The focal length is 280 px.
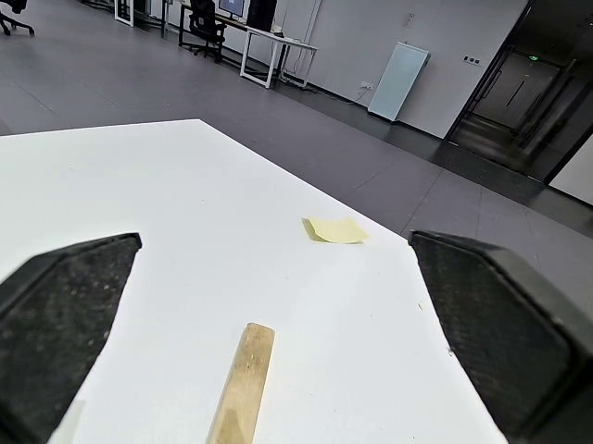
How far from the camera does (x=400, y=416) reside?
213mm

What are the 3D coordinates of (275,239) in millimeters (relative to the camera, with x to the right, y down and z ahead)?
(-18, 11, 348)

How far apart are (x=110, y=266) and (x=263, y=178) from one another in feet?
1.33

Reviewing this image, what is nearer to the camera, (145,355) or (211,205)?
(145,355)

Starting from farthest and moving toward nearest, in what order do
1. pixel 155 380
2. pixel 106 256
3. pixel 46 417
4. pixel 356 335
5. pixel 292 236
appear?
pixel 292 236 > pixel 356 335 > pixel 155 380 > pixel 106 256 > pixel 46 417

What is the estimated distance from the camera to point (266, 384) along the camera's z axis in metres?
0.20

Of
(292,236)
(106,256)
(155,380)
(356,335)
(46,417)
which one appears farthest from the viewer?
(292,236)

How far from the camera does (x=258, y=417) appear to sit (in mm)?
183

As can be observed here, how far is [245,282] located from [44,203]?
0.22 m

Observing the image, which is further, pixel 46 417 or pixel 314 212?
pixel 314 212

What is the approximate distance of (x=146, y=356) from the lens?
193mm

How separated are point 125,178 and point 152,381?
0.27 meters

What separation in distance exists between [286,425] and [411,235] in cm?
16.3

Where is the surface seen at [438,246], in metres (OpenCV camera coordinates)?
(0.042, 0.005, 0.079)

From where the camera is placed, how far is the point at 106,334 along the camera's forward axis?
79mm

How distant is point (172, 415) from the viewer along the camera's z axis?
17.1 centimetres

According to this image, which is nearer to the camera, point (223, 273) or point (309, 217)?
point (223, 273)

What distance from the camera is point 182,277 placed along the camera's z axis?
257 mm

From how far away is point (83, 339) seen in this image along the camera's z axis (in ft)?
0.23

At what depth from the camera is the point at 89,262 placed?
73 millimetres

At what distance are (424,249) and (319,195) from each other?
40.9cm

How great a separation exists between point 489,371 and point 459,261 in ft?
0.08

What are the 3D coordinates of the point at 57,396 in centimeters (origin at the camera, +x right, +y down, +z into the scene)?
(-5.1, 3.7, 6.2)
